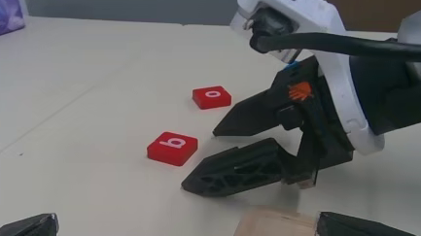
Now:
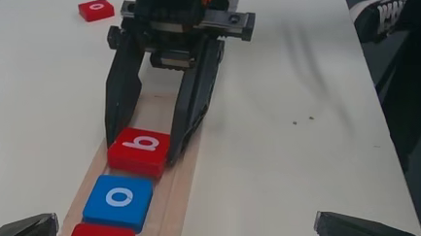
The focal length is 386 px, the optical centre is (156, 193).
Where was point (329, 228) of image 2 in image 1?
on the gripper
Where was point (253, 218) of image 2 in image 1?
out of view
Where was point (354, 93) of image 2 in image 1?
out of view
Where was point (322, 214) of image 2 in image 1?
on the gripper
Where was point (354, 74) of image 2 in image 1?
out of view
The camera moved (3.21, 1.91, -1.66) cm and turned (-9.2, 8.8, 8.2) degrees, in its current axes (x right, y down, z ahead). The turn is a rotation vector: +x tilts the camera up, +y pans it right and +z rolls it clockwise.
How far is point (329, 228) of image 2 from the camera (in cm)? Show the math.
Match in image 1: it moves with the camera, so can't triangulate
Depth ~ 9.8 cm
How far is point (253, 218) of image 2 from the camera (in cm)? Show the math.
Match in image 1: out of view, so can't triangulate
Depth ~ 21.4 cm
